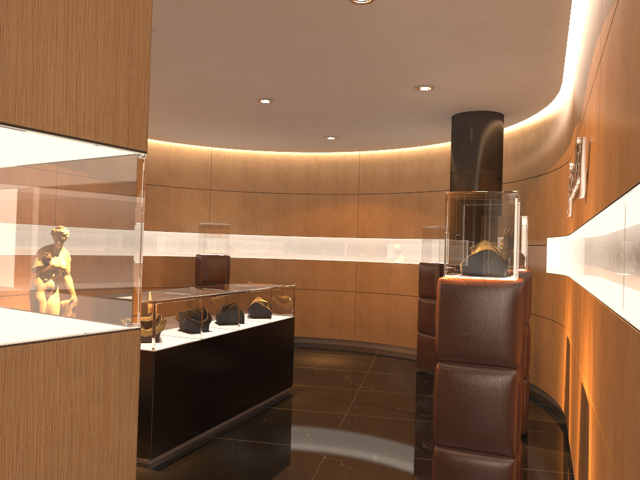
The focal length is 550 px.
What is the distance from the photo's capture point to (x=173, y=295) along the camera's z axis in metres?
4.54

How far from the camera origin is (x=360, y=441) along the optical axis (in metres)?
4.76

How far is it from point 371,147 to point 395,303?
2570mm

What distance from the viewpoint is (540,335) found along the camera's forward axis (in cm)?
646

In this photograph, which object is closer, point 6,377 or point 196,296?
point 6,377

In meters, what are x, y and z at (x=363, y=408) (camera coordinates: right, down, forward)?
(0.45, 1.75, 5.77)

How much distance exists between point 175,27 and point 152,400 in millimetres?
2829

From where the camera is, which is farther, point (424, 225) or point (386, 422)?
point (424, 225)

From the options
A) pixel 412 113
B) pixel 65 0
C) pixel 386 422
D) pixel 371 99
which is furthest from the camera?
pixel 412 113

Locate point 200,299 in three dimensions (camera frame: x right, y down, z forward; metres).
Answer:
(-1.00, 0.50, 4.65)

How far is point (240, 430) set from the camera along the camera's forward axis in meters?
4.94

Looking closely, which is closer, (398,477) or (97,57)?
(97,57)

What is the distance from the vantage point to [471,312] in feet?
10.3

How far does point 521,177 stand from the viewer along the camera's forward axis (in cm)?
707

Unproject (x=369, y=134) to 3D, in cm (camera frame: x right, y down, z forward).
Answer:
(71, -152, 798)

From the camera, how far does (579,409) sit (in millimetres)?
3561

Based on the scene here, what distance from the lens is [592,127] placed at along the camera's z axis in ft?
9.93

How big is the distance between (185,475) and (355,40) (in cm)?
352

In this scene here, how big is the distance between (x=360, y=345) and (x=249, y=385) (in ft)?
13.9

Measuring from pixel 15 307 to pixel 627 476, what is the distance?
5.45 feet

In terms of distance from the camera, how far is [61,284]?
1.11 m

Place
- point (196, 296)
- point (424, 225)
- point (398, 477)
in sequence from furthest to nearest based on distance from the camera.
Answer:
point (424, 225)
point (196, 296)
point (398, 477)

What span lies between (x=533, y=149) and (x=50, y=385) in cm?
667
